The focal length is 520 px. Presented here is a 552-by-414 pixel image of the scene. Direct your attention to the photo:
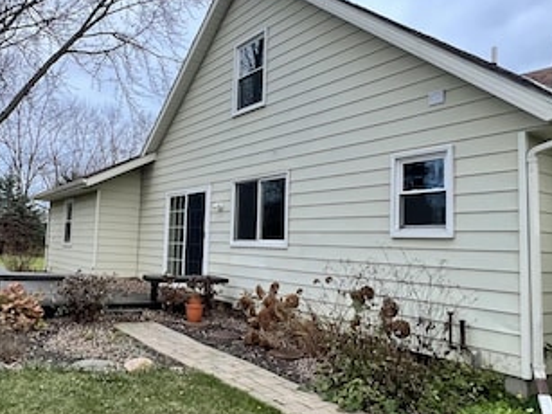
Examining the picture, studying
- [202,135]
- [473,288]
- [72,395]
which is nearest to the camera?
[72,395]

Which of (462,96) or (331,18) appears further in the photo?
(331,18)

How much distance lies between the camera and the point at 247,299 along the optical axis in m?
8.16

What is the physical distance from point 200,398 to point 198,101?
7656mm

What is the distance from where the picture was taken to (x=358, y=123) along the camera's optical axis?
7.18 m

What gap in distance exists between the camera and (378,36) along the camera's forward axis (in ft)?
22.4

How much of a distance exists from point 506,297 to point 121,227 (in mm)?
8936

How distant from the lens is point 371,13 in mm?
6830

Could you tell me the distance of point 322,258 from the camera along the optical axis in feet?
24.7

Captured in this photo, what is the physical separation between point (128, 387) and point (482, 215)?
3898 mm

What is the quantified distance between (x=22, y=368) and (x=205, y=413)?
6.82 ft

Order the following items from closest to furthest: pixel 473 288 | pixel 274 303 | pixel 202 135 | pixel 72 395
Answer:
pixel 72 395
pixel 473 288
pixel 274 303
pixel 202 135

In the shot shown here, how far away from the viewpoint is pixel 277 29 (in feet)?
28.9

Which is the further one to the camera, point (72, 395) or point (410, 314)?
point (410, 314)

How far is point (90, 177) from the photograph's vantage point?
1153cm

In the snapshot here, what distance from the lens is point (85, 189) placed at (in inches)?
482

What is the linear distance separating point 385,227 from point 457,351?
5.24ft

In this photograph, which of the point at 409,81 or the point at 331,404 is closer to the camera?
the point at 331,404

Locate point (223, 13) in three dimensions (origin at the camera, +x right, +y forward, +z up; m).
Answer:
(-1.11, 10.27, 3.85)

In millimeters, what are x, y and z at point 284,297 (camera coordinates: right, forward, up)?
(61, 7771, -1336)

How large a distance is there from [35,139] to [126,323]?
84.8ft

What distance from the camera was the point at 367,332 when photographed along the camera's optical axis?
621 cm

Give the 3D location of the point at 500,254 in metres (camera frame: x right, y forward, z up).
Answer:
(2.09, 5.57, -0.46)
